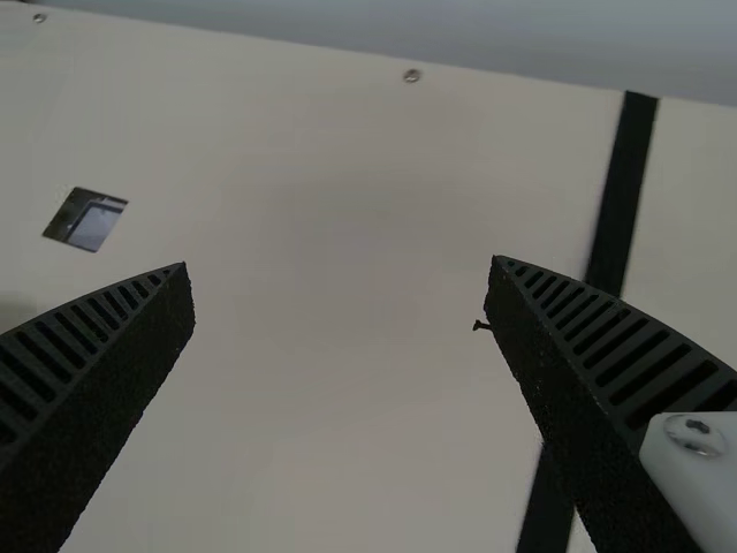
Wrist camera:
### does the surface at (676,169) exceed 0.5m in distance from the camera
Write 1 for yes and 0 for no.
0

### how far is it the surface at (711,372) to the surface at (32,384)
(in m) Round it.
~0.11m

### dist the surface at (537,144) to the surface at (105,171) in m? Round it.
~0.36m

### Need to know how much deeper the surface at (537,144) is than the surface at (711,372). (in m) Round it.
~0.26m

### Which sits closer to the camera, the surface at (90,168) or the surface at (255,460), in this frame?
The surface at (255,460)

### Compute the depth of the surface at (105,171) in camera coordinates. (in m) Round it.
~0.39m

